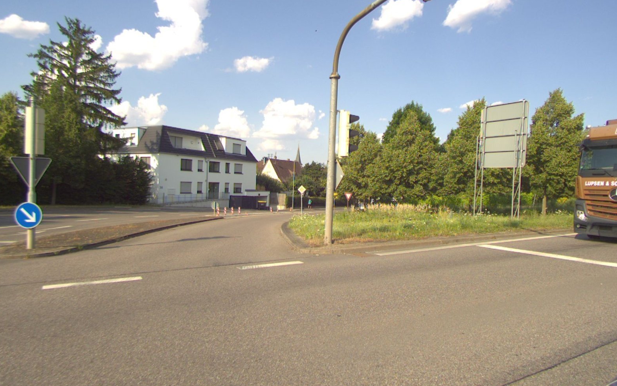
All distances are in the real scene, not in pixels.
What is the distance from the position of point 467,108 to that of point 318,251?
2813 cm

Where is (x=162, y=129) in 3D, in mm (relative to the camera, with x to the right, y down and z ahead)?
(-18660, -7848, 49816)

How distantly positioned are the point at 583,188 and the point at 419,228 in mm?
5388

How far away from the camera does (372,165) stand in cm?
3710

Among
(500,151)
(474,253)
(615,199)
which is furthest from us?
(500,151)

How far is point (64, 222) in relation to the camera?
1952 centimetres

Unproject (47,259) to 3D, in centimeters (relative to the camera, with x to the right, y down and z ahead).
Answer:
(-561, 138, 833)

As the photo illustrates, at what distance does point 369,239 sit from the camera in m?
10.4

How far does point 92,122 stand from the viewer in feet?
127

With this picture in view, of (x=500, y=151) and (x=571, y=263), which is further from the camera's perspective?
(x=500, y=151)

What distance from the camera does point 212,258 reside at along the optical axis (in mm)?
8333

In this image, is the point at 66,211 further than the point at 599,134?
Yes

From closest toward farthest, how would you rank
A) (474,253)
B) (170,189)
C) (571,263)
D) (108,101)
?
(571,263) → (474,253) → (108,101) → (170,189)

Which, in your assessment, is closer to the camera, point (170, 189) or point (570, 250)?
point (570, 250)

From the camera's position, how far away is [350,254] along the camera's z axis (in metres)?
9.00

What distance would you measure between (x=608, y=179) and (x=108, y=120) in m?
40.5

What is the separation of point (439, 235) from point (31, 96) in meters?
48.0

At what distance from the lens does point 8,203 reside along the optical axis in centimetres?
3120

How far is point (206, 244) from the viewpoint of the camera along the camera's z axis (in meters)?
11.4

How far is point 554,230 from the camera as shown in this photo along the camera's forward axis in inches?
562

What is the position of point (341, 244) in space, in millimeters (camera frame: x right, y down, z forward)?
(825, 1229, 9739)

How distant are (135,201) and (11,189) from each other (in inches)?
475

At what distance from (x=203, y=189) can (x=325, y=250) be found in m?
47.6
